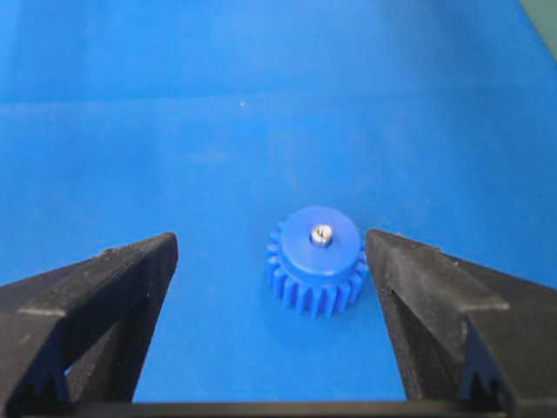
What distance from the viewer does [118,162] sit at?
42.2cm

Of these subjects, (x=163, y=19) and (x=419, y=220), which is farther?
(x=163, y=19)

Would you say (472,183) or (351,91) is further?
(351,91)

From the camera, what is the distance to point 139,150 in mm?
430

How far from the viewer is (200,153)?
0.430 meters

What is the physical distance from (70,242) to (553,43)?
0.448 metres

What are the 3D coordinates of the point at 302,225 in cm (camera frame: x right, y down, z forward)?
(1.7, 0.6, 34.5)

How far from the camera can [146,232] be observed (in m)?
0.387

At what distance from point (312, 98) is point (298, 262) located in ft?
0.623

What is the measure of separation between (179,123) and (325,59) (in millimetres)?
146

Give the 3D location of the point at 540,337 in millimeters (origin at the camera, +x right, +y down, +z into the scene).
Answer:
(38, 17, 81)

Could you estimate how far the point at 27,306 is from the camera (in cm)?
9.3

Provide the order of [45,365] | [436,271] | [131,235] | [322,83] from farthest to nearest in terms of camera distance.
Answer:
[322,83], [131,235], [436,271], [45,365]

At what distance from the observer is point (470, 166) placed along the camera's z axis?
1.420 feet

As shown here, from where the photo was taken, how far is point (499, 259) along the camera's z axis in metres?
0.385

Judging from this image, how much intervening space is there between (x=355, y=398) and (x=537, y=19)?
0.411 metres

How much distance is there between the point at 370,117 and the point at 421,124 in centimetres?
4.2

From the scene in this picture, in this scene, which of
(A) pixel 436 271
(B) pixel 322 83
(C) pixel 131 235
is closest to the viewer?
(A) pixel 436 271

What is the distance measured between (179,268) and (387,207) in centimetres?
15.4

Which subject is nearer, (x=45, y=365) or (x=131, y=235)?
(x=45, y=365)

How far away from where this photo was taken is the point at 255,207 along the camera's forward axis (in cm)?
40.3

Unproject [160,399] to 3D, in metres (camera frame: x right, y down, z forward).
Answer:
(-0.065, 0.103, 0.321)

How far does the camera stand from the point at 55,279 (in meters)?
0.108
